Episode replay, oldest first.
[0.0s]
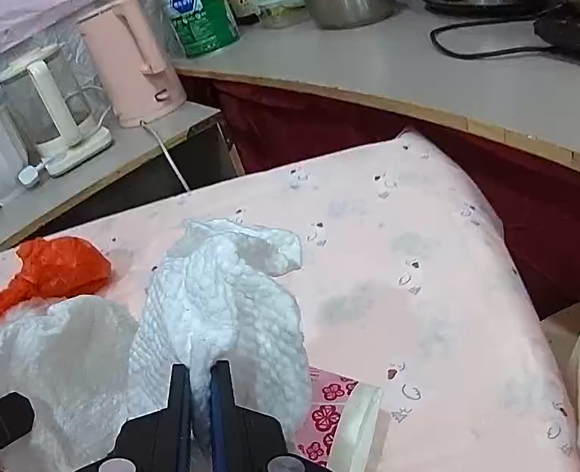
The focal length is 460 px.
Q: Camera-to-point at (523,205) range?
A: Roughly 0.529 metres.
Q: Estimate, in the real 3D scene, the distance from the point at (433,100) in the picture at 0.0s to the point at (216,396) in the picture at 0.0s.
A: Estimated: 0.440 metres.
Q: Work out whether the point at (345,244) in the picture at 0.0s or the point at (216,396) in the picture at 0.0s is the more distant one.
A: My answer is the point at (345,244) in the picture at 0.0s.
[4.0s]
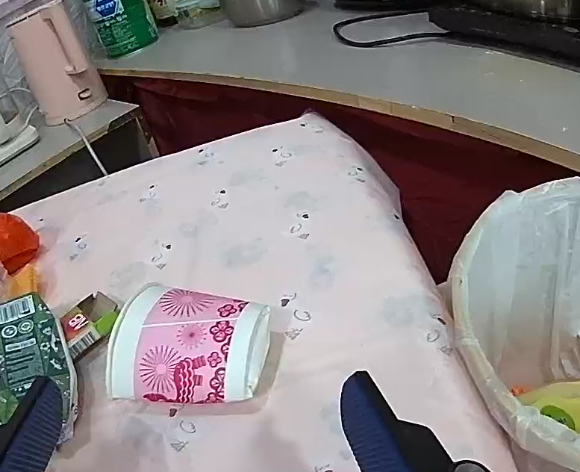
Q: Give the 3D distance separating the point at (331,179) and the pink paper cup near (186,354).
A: Approximately 0.225 metres.
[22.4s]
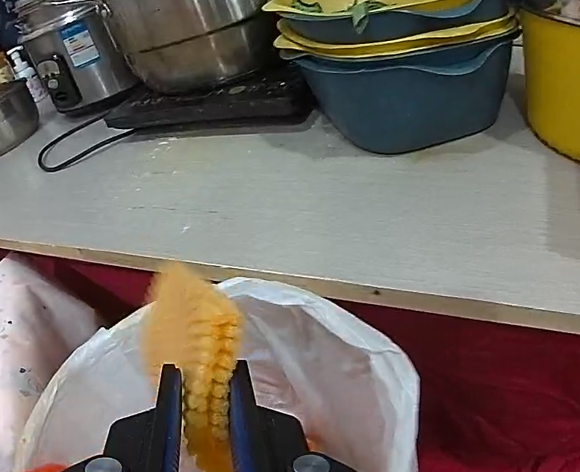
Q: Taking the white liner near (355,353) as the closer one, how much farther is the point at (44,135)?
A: Close to 0.491 metres.
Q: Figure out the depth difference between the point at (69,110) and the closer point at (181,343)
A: By about 0.615 metres.
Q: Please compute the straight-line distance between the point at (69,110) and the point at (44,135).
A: Around 0.075 metres.
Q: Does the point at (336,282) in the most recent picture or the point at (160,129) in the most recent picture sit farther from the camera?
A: The point at (160,129) in the most recent picture, I'd say.
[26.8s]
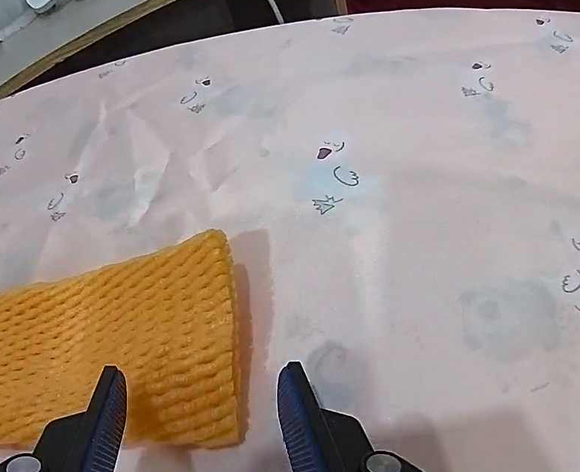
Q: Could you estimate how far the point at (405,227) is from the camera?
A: It's 0.165 metres away.
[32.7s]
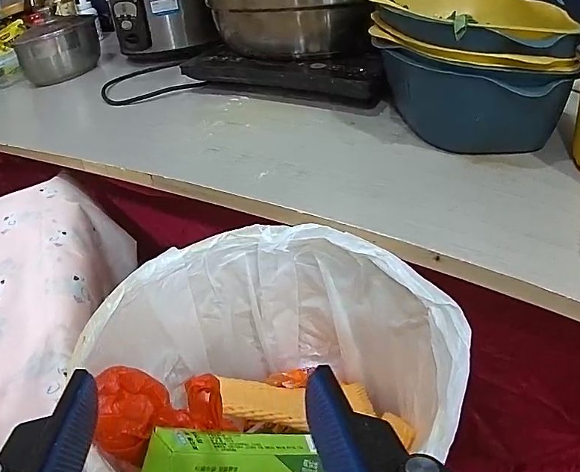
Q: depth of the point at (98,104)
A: Looks like 0.645 metres.
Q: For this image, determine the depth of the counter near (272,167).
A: That's 0.433 metres.
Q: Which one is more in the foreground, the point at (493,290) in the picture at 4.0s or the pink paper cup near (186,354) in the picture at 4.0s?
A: Pretty sure it's the pink paper cup near (186,354) in the picture at 4.0s.
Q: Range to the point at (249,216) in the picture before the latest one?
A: It's about 0.181 metres away.
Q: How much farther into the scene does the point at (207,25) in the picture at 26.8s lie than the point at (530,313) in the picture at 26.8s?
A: Around 0.350 metres, I think.
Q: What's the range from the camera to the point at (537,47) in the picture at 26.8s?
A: The depth is 0.214 metres.
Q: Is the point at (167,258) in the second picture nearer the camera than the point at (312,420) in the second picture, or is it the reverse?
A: the point at (312,420) in the second picture
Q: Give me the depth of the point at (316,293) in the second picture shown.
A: Approximately 0.315 metres.
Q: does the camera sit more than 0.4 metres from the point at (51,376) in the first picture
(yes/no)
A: No.
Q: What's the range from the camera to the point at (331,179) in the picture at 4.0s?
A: 0.415 metres, roughly.
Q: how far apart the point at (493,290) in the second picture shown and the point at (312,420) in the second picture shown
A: Around 0.194 metres, point to point.
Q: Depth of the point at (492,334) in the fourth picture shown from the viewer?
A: The camera is 0.135 metres from the point at (492,334) in the fourth picture shown.
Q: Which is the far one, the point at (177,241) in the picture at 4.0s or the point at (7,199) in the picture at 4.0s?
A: The point at (7,199) in the picture at 4.0s, by depth.
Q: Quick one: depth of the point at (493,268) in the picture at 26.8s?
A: Its depth is about 0.148 metres.
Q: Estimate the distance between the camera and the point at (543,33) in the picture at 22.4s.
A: 0.309 metres or so.
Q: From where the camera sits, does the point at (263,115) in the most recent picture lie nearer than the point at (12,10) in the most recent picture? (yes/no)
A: Yes.
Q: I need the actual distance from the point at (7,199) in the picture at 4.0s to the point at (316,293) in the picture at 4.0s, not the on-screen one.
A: approx 0.620 metres
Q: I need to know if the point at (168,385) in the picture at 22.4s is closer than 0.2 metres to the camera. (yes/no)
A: Yes.
